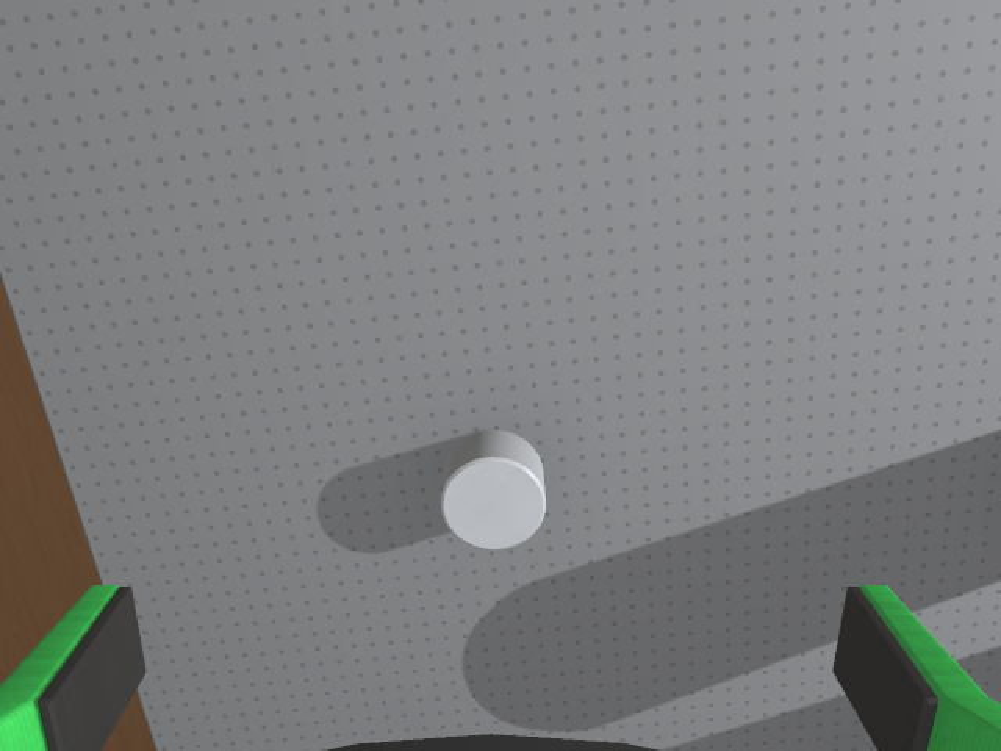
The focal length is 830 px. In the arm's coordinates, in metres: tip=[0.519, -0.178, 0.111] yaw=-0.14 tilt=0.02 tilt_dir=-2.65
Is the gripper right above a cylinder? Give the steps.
Cylinder: pixel (493, 490)
Going straight down, the gripper lands at: (499, 280)
Error right in the image ≈ -0.002 m
Error up in the image ≈ -0.073 m
Image right, in the arm's axes = (cos(yaw), sin(yaw)) = (cos(-0.14), sin(-0.14)) = (0.990, -0.140)
Image up, in the arm's axes = (-sin(yaw), cos(yaw)) = (0.140, 0.990)
Move = error right * image right + error up * image up = -0.002 * (0.990, -0.140) + (-0.073) * (0.140, 0.990) = (-0.012, -0.072) m
New position = tip + move = (0.519, -0.178) + (-0.012, -0.072) = (0.507, -0.250) m
Length of the move = sqrt((-0.012)^2 + (-0.072)^2) = 0.073 m
Lined up (within 0.02 m)? 0.073 >= 0.02, so no
